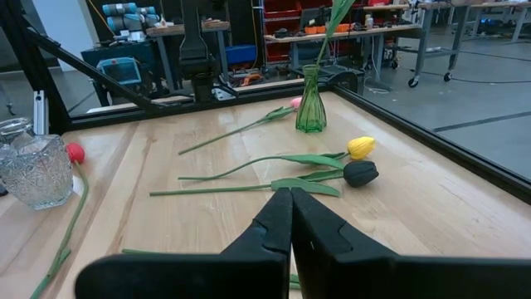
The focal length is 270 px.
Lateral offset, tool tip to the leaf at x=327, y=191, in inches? Right: 2.8 in
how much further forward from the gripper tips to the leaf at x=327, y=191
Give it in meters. 0.229 m
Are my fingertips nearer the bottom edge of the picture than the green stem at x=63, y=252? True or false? False
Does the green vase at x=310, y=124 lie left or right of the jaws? Right
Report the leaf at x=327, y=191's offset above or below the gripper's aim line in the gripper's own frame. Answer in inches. Down: 4.9 in
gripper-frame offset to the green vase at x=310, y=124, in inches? Right: 3.1 in; down: 3.3 in; forward: 17.0 in
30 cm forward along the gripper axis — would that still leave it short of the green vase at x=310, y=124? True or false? True
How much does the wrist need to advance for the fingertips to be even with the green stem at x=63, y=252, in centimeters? 15.5 cm
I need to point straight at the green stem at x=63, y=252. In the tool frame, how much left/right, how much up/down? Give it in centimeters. Left: 25.0 cm; down: 16.6 cm
